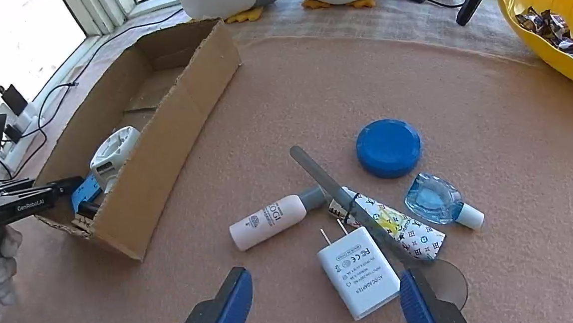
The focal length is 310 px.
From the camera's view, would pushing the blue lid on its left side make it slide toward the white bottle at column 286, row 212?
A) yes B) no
B) no
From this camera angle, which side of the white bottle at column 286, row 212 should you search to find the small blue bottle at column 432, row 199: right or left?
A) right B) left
A) right
